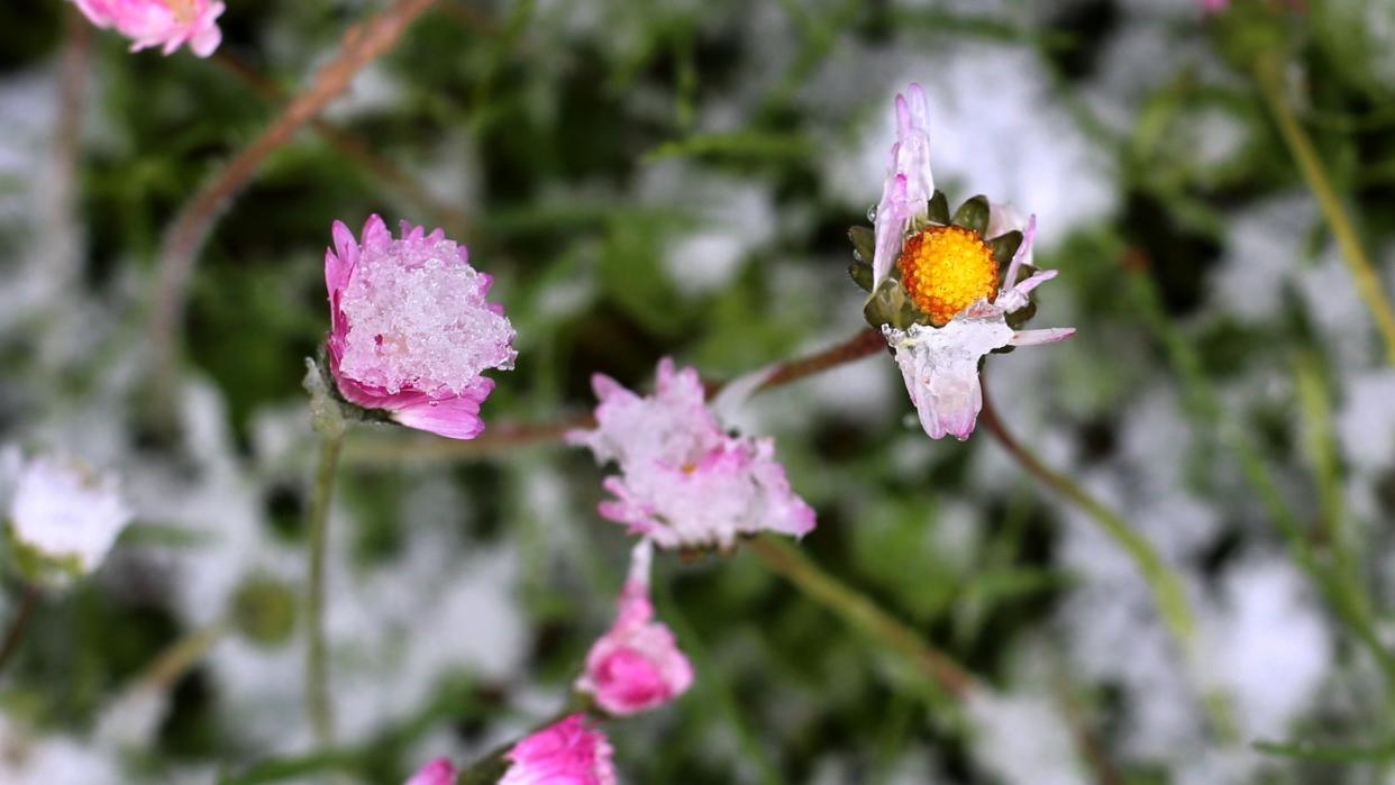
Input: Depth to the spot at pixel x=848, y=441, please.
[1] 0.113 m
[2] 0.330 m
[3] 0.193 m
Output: [3] 0.193 m
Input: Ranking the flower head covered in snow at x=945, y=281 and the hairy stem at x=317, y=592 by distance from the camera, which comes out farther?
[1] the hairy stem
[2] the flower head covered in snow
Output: [1] the hairy stem
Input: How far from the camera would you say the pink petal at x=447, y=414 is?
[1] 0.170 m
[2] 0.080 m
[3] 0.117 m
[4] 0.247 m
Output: [3] 0.117 m
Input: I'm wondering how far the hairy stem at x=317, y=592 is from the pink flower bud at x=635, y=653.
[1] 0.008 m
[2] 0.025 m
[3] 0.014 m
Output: [2] 0.025 m
